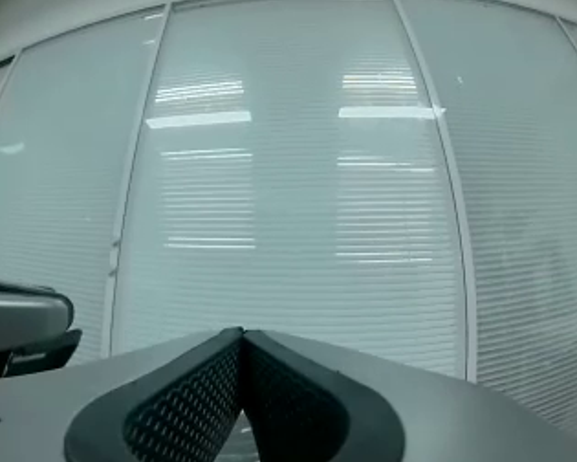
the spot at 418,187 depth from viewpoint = 0.83 m.
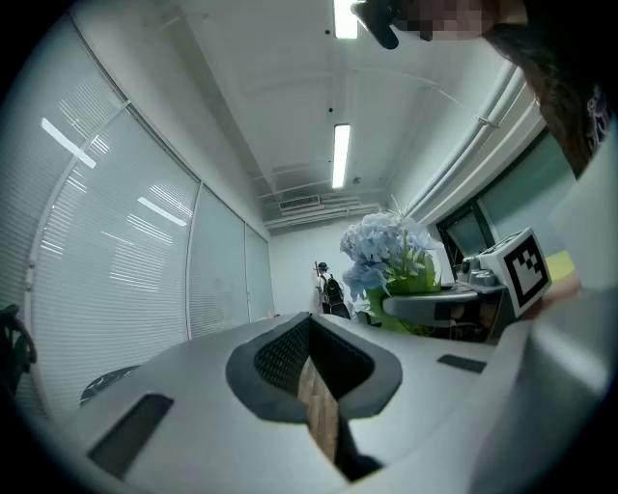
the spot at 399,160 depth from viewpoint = 2.55 m.
